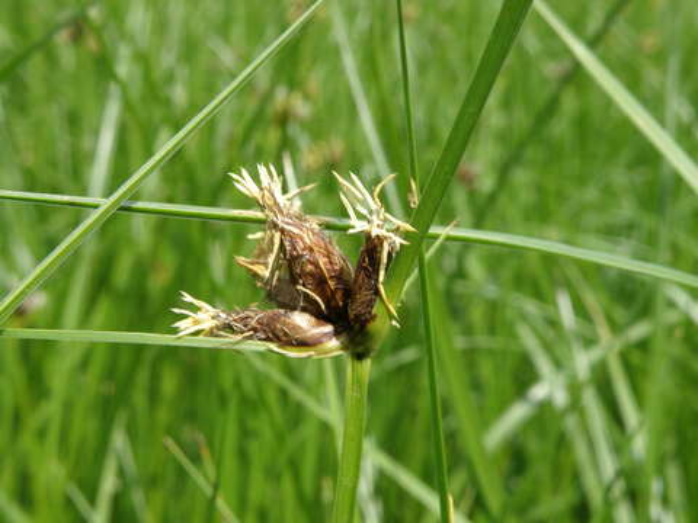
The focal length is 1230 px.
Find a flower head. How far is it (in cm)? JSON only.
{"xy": [372, 246], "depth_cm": 13.7}
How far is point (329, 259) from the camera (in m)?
0.142
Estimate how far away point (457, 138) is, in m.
0.116
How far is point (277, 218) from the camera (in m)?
0.141
